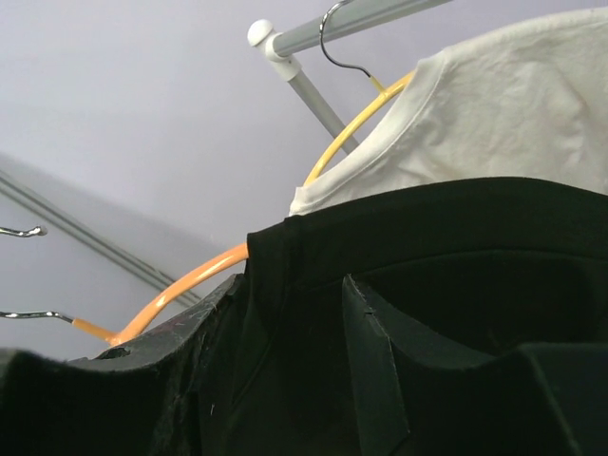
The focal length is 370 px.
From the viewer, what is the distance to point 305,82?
410mm

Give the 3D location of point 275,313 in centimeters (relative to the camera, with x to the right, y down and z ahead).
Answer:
(-1.2, 3.5, 15.6)

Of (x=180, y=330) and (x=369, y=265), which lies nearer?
(x=180, y=330)

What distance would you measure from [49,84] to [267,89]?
14.89 inches

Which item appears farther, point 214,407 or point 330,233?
point 330,233

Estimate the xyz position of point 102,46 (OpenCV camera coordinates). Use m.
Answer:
(-0.309, -0.284, 0.564)

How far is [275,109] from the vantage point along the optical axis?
0.609m

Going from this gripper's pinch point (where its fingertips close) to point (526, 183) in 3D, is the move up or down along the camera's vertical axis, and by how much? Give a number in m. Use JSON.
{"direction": "up", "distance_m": 0.042}

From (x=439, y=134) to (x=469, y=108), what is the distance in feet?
0.104

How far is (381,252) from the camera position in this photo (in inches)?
6.39

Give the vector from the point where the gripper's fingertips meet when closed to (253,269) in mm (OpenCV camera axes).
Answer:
(-17, -5, 1)

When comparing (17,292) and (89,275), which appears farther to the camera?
(89,275)

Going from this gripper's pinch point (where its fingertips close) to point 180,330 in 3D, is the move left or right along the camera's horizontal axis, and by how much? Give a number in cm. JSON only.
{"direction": "left", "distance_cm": 2.6}

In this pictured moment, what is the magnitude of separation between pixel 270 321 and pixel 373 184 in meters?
0.242

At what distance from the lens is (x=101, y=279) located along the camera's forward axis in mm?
919

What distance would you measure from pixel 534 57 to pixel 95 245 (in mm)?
956

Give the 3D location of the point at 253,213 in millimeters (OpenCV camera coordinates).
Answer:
(-108, -39, 802)

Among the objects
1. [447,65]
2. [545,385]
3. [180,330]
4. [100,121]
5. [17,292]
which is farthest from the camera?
[17,292]

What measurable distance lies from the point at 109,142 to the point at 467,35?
2.075ft

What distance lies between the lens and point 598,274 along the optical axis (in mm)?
174

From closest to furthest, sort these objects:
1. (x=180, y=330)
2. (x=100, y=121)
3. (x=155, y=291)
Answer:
(x=180, y=330)
(x=100, y=121)
(x=155, y=291)

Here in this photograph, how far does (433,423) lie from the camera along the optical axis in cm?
5.7

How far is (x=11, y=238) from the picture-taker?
2.624 feet

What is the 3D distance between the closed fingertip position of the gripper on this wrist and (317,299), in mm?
19

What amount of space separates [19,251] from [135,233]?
9.31 inches

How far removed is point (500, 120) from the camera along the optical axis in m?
0.317

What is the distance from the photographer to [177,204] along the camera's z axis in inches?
32.00
